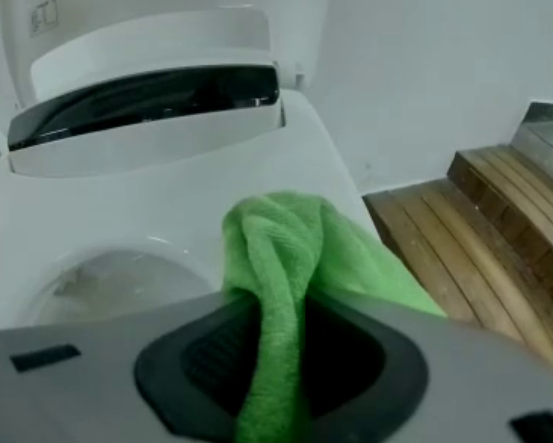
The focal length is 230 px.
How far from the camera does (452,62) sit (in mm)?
368

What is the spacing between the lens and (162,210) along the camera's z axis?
0.534 feet

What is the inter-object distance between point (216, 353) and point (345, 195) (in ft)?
0.378

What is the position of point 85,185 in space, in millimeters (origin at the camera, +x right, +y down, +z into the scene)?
(-168, -24, 165)

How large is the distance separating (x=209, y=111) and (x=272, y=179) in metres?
0.076

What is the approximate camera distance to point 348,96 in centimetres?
41.5

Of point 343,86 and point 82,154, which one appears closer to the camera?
point 82,154

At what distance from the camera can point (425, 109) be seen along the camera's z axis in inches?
18.28

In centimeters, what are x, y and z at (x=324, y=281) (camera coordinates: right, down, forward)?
(2.2, 2.9, 10.8)

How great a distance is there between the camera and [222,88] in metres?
0.161

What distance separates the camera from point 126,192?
0.166 metres

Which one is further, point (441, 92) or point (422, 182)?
point (422, 182)

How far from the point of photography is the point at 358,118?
46.3 centimetres

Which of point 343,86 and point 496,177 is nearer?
point 343,86

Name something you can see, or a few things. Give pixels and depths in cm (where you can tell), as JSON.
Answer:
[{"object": "bowl", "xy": [121, 286]}, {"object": "dark strip", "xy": [144, 99], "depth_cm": 15.3}, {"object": "cloth", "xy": [283, 248], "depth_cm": 10.4}]

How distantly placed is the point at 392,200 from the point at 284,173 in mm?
585

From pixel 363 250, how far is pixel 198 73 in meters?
0.182

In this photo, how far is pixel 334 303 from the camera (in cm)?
9.1
